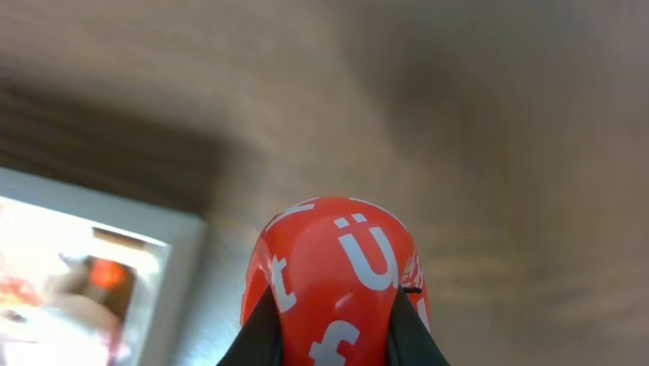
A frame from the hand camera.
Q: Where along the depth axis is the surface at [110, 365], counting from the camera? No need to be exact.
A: The surface at [110, 365] sits about 26cm away.
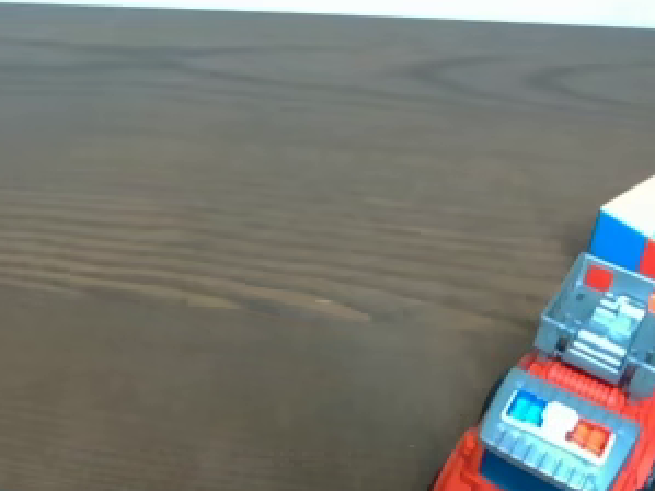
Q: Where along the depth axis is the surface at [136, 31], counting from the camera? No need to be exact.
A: The surface at [136, 31] sits about 59cm away.
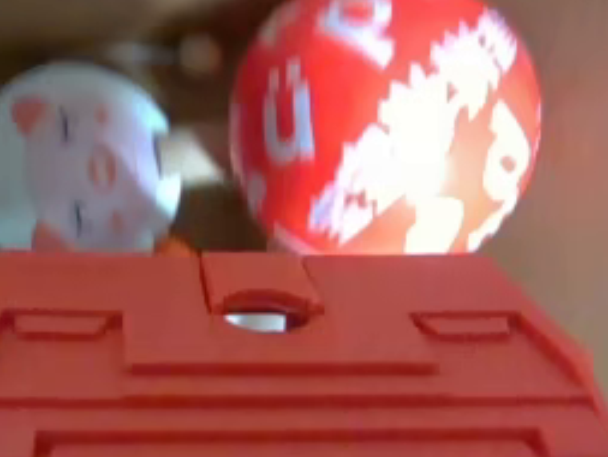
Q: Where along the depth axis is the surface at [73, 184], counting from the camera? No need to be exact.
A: The surface at [73, 184] sits about 17cm away.
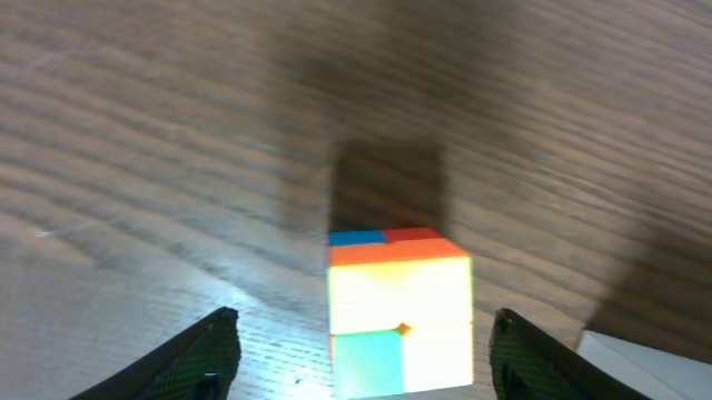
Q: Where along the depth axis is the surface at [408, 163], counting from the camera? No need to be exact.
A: The surface at [408, 163] sits about 17cm away.
